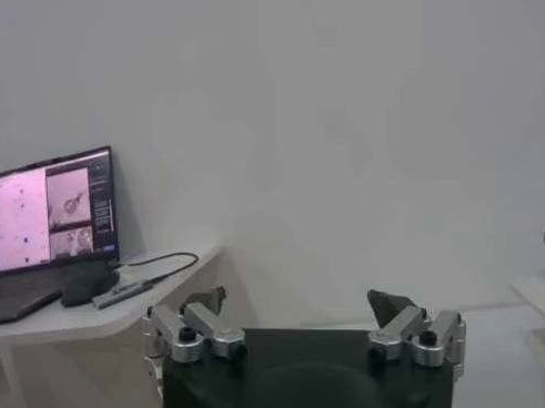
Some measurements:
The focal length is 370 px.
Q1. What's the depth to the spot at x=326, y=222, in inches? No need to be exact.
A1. Roughly 29 inches.

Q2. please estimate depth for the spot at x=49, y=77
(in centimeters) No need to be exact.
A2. Roughly 91 centimeters.

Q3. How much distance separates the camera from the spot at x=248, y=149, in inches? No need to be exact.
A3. Roughly 30 inches.

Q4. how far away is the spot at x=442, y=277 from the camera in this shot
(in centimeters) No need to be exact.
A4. Roughly 68 centimeters.

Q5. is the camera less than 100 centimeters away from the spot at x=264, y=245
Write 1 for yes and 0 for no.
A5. 1

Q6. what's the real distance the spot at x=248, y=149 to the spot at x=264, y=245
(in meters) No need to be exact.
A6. Roughly 0.21 meters.

